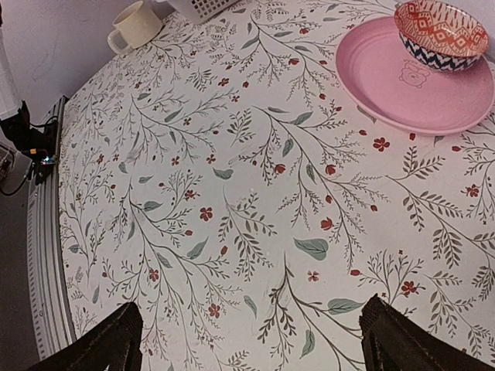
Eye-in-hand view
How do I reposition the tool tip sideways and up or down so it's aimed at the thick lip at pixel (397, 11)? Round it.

Adjust 18 cm to the right and 17 cm up.

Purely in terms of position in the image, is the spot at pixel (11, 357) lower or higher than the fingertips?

In the image, the spot at pixel (11, 357) appears lower than the fingertips.

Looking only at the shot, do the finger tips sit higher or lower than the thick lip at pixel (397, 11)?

The finger tips are lower in the shot.

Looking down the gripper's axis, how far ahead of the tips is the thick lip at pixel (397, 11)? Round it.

Approx. 23 cm.

